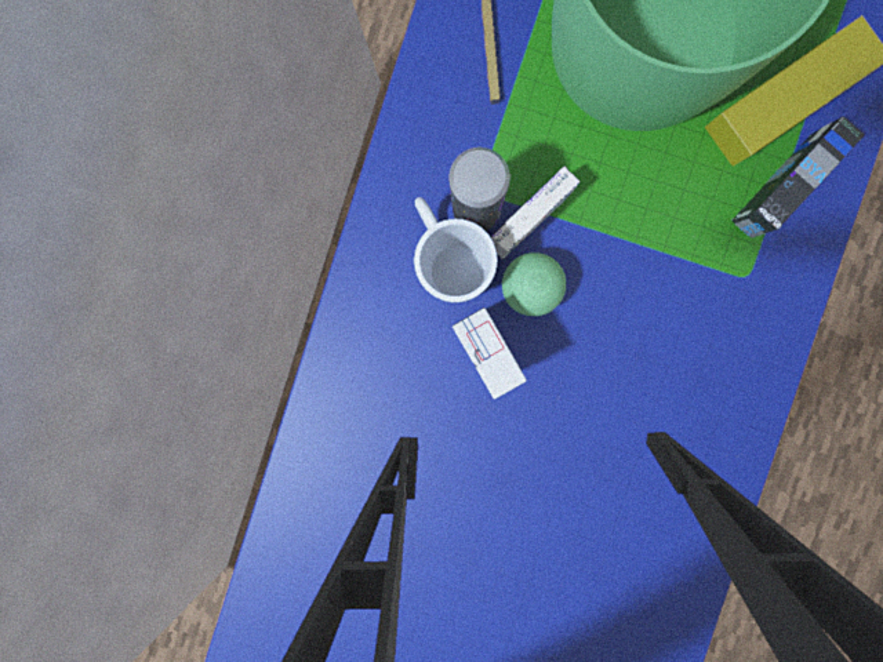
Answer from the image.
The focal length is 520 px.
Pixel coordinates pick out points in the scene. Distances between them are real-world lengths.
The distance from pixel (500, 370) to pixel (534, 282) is 10 centimetres.
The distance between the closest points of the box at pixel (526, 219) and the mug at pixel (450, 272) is 1 centimetre.
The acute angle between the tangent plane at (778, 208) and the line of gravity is 90 deg.
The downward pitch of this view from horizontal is 87 deg.
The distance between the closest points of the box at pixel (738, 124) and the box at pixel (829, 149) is 2 centimetres.
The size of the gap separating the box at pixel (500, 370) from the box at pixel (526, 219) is 6 centimetres.
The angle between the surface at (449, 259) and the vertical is 90 deg.
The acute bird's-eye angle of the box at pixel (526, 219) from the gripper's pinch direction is 42 deg.
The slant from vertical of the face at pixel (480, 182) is 90 deg.
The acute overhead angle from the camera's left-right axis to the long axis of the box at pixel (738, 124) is 35 deg.
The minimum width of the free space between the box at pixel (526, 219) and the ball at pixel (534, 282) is 1 centimetre.
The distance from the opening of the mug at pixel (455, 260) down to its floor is 10 centimetres.
